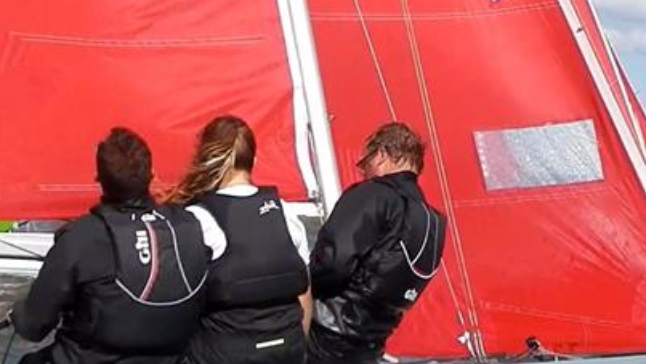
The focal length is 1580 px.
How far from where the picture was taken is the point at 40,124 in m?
7.28

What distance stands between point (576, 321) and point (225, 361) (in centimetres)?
250

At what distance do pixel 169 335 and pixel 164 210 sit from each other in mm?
423

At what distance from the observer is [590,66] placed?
7.66 m

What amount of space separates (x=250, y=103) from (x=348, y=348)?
5.36 feet

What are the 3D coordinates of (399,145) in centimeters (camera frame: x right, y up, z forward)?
(30, 14, 615)

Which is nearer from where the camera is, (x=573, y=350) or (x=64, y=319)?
(x=64, y=319)

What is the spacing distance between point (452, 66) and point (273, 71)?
929mm

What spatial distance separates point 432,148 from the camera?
7718mm

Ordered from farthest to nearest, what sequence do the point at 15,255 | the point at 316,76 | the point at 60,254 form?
the point at 15,255
the point at 316,76
the point at 60,254

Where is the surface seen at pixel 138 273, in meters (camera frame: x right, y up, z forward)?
(-0.60, -0.30, 5.24)

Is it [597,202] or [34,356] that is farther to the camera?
[597,202]

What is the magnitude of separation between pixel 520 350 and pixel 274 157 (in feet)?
4.95

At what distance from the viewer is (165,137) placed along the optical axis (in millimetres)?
7331

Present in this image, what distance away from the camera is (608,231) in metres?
7.60

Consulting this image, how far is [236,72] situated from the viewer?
292 inches

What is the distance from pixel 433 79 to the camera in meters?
7.75

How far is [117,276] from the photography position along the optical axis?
205 inches

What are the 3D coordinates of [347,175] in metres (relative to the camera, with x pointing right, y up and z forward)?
(0.12, 0.03, 7.78)

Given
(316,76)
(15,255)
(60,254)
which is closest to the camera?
(60,254)

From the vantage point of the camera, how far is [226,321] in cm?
566

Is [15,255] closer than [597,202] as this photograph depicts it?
No

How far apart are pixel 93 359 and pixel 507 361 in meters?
2.13
